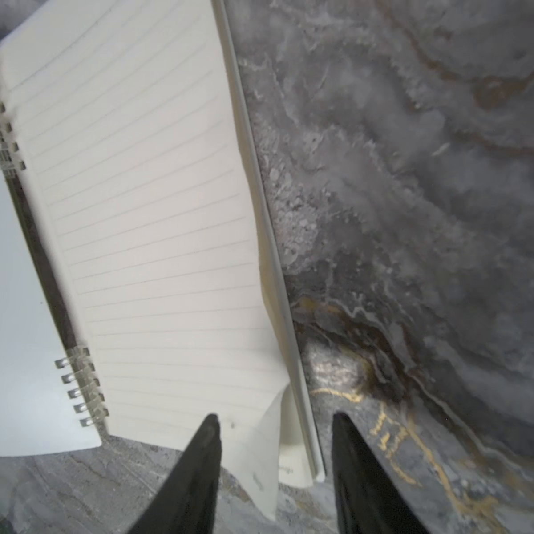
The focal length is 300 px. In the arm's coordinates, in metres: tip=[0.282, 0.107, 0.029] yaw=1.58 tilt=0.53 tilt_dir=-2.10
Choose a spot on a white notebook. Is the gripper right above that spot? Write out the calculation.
White notebook: at (109, 87)
Where the gripper would land: (310, 389)
Gap right in the picture ≈ -0.090 m
Gap up in the picture ≈ 0.111 m
Picture right, in the arm's axes = (cos(yaw), sin(yaw)) = (cos(1.58), sin(1.58)) = (-0.009, 1.000)
Picture up, in the arm's axes = (-sin(yaw), cos(yaw)) = (-1.000, -0.009)
Move = gap right × picture right + gap up × picture up = -0.090 × (-0.009, 1.000) + 0.111 × (-1.000, -0.009) = (-0.110, -0.091) m
New position = tip + move = (0.282, 0.107) + (-0.110, -0.091) = (0.172, 0.016) m
Distance to move = √((-0.110)² + (-0.091)²) = 0.143 m
Lined up (within 0.02 m)? 0.143 ≥ 0.02, so no
